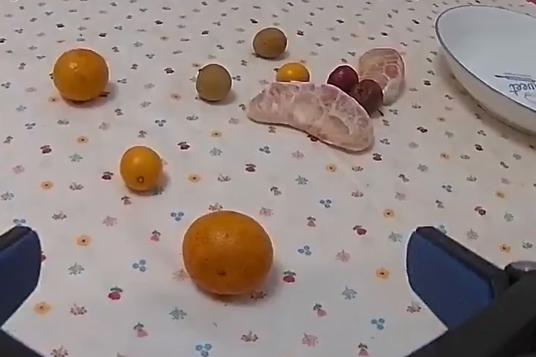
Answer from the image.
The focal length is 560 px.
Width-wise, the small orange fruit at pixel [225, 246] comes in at 4 cm.
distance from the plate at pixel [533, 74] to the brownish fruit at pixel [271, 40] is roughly 26 cm
